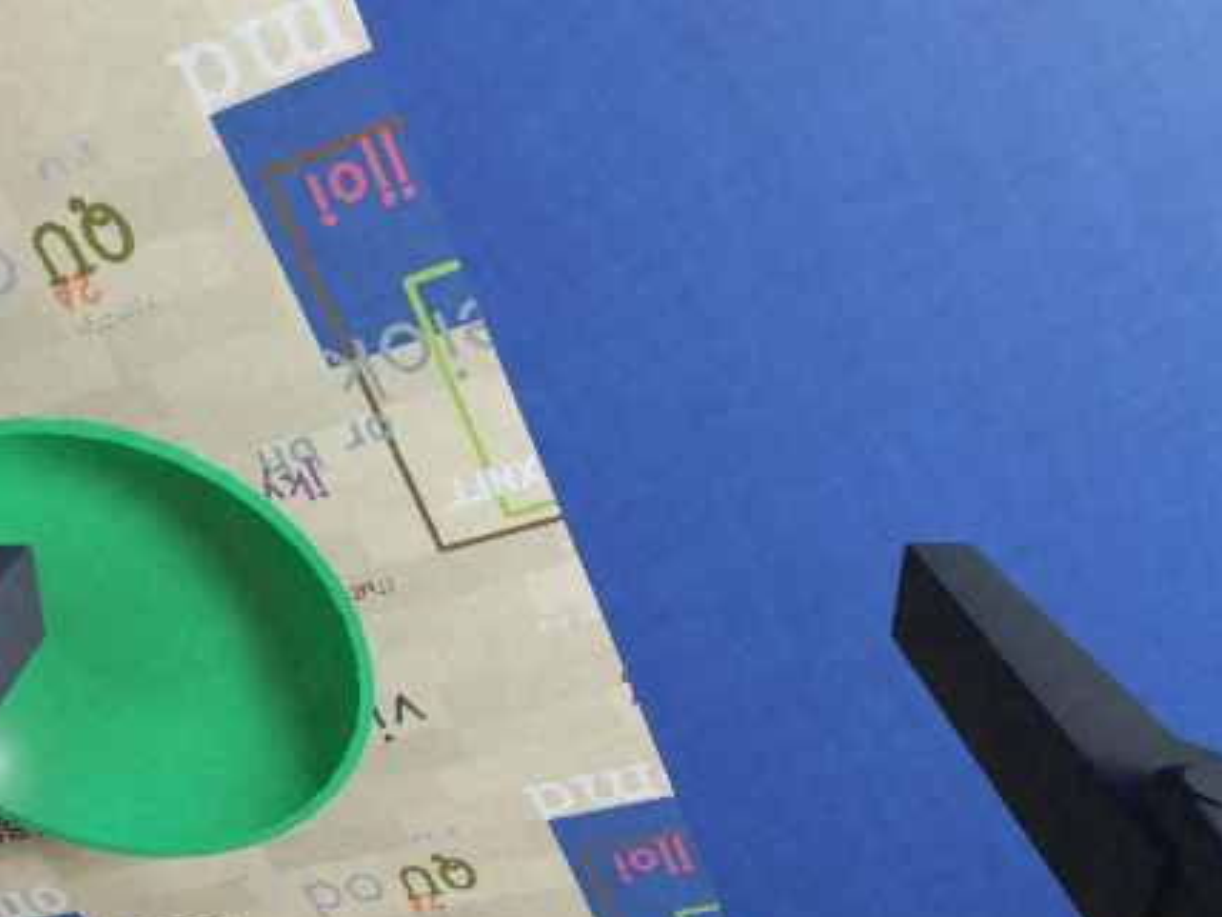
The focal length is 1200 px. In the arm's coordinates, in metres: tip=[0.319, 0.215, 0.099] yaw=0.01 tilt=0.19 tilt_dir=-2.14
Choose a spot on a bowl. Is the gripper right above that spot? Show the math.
Bowl: at (147, 644)
Where the gripper would land: (525, 260)
Offset right in the image: about -0.082 m
Offset up in the image: about -0.090 m
Image right, in the arm's axes = (cos(yaw), sin(yaw)) = (cos(0.01), sin(0.01)) = (1.000, 0.010)
Image up, in the arm's axes = (-sin(yaw), cos(yaw)) = (-0.010, 1.000)
Move = offset right * image right + offset up * image up = -0.082 * (1.000, 0.010) + (-0.090) * (-0.010, 1.000) = (-0.081, -0.091) m
Goal = tip + move = (0.319, 0.215) + (-0.081, -0.091) = (0.238, 0.124) m
Distance to move = sqrt((-0.081)^2 + (-0.091)^2) = 0.122 m
Lined up (within 0.02 m)? 0.122 >= 0.02, so no
